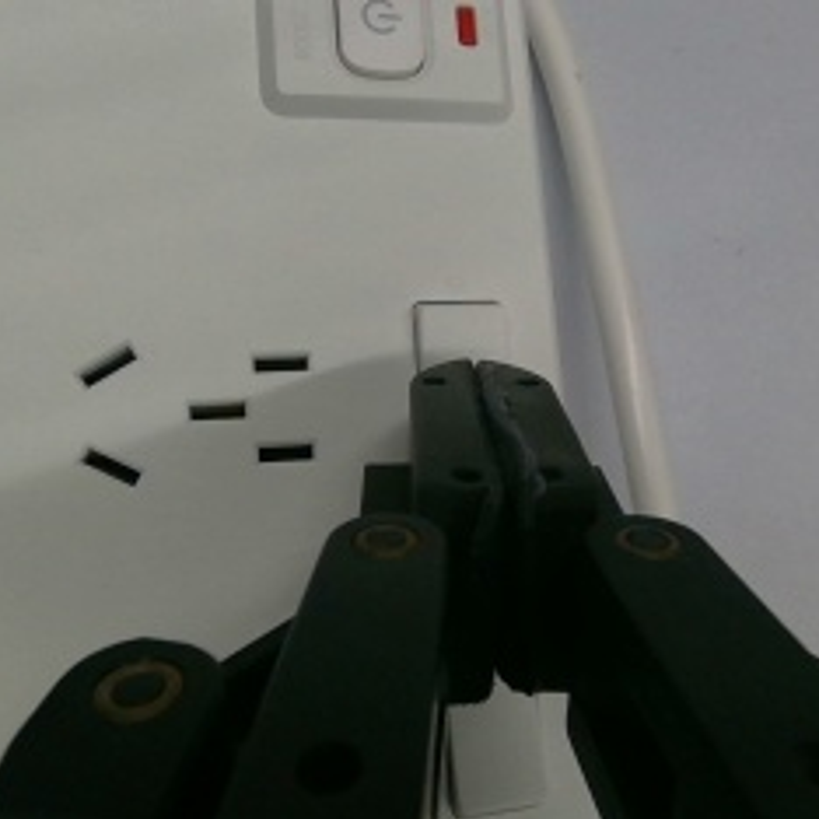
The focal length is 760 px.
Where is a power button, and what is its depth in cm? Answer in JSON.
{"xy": [390, 61], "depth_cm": 11.5}
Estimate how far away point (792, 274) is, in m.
0.156
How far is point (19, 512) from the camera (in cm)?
9.9
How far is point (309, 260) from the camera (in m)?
0.111
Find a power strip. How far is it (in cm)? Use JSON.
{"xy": [246, 201], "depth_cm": 11.0}
